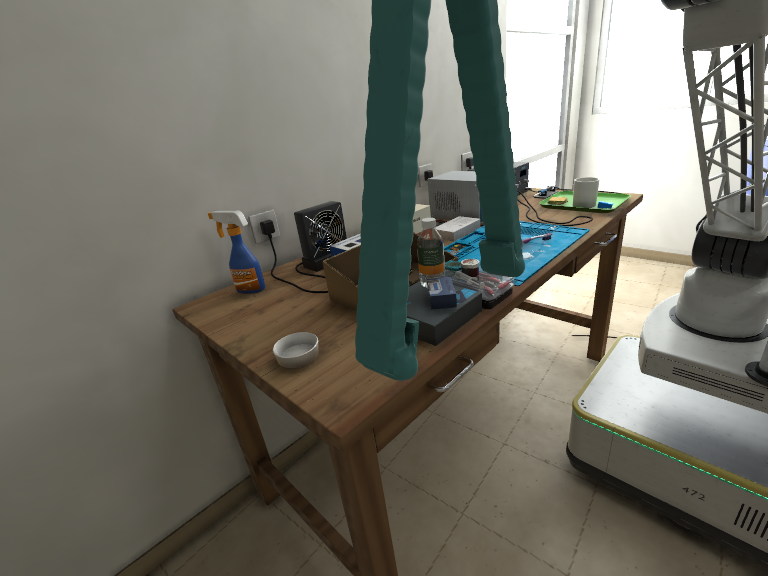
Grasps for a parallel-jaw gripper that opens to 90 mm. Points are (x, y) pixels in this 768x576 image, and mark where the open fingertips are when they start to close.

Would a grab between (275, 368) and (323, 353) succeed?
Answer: Yes

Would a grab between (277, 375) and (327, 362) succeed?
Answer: No

